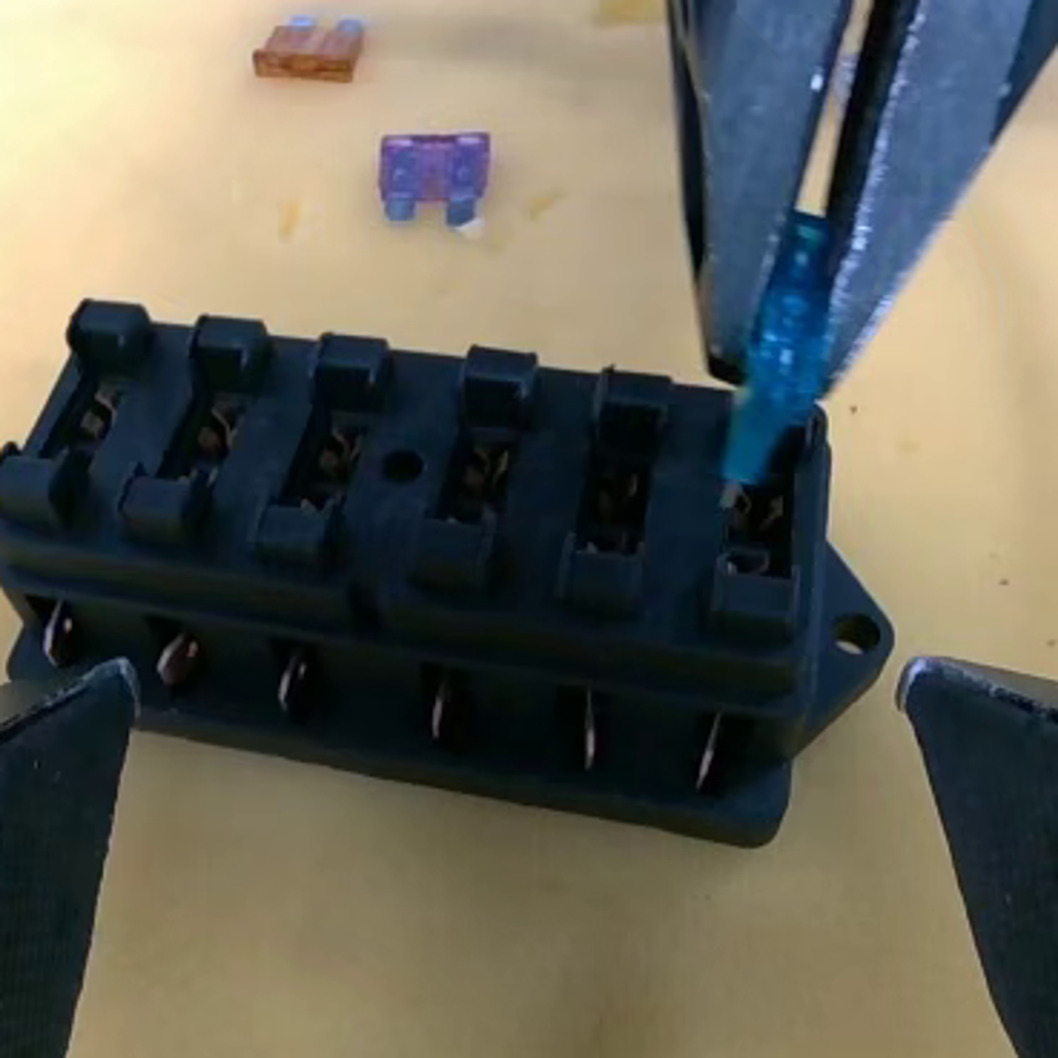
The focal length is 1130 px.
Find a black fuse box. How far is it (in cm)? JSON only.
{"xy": [468, 574], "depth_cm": 11.8}
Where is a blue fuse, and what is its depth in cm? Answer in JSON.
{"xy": [789, 351], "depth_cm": 9.2}
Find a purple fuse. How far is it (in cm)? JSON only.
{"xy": [420, 164], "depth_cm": 19.5}
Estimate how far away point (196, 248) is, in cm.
20.0
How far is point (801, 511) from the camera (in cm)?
11.9
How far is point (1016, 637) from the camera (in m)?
0.14
